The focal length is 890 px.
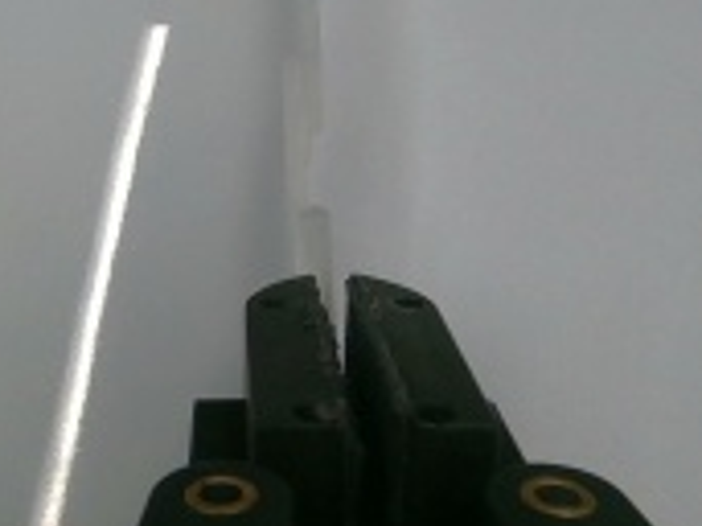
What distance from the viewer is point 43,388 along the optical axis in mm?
125

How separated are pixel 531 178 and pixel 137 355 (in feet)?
0.215

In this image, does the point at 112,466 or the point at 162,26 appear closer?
the point at 112,466

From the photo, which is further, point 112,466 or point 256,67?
point 256,67

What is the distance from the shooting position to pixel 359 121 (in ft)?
0.473

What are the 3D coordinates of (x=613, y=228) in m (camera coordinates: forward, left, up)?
(0.138, -0.039, 0.005)

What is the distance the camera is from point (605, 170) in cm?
14.2

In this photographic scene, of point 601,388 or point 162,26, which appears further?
point 162,26

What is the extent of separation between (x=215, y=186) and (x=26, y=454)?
0.049m

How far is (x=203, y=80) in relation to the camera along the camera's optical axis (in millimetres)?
146

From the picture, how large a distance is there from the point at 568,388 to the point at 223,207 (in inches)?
2.23

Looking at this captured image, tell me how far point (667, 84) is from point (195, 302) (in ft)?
0.270

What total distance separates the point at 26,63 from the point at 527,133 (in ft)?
0.273

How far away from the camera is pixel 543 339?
0.131 metres

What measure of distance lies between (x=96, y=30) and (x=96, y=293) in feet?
0.159

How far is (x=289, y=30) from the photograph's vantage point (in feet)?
0.495

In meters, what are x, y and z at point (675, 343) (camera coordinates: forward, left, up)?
(0.131, -0.045, -0.011)

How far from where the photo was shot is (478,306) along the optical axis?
0.435 feet

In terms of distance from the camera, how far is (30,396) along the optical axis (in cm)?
12.5

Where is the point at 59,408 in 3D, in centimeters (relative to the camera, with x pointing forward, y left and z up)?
(12.4, 4.2, -2.1)

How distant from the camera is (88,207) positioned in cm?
13.7
